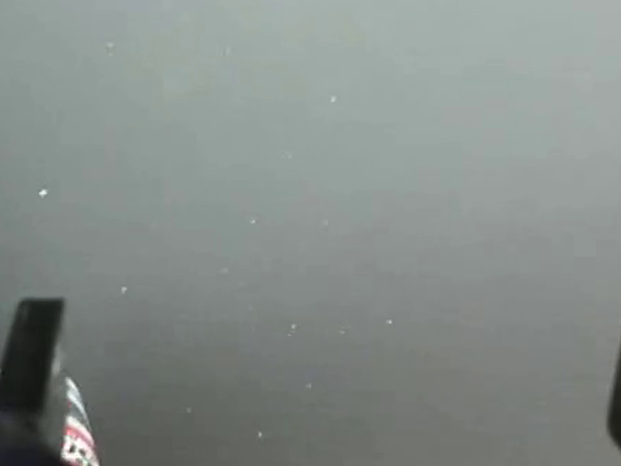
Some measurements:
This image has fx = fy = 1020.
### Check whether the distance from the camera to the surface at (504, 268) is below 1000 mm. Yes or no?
yes

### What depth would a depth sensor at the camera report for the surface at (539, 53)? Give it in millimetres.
525 mm

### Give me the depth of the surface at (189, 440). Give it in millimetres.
500 mm

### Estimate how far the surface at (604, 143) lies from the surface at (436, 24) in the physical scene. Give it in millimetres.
110 mm

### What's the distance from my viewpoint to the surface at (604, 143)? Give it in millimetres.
545 mm

